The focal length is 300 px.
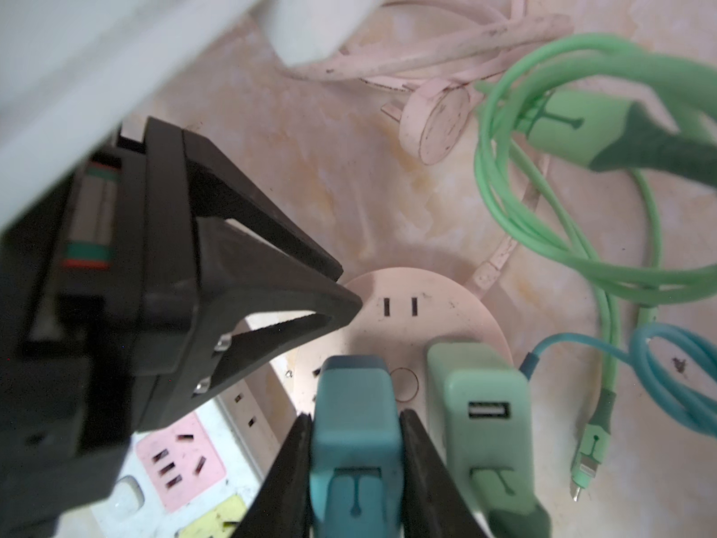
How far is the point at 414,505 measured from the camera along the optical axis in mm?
74

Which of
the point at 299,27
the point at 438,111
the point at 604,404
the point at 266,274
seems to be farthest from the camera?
the point at 604,404

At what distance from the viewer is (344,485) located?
0.076 meters

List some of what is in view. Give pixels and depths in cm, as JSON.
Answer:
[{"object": "round pink socket", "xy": [432, 299], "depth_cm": 13.9}, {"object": "teal plug", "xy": [353, 391], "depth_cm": 9.8}, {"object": "green adapter", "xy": [479, 386], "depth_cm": 9.4}]

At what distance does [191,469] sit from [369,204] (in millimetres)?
149

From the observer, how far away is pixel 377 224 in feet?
0.554

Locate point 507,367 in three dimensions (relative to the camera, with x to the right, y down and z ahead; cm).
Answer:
(4.7, 2.9, 9.7)

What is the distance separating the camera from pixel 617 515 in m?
0.162

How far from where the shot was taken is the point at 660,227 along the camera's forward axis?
0.534 feet

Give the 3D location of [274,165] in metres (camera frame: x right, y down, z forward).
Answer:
(-0.049, -0.057, 0.172)

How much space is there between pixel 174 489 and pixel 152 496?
0.035ft

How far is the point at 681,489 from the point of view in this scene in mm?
161

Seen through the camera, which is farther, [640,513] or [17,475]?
[640,513]

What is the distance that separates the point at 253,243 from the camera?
8.3cm

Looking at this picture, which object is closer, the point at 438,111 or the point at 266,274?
the point at 266,274

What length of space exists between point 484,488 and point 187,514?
0.135 m

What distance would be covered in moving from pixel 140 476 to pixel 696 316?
288 millimetres

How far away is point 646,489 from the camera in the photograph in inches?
6.35
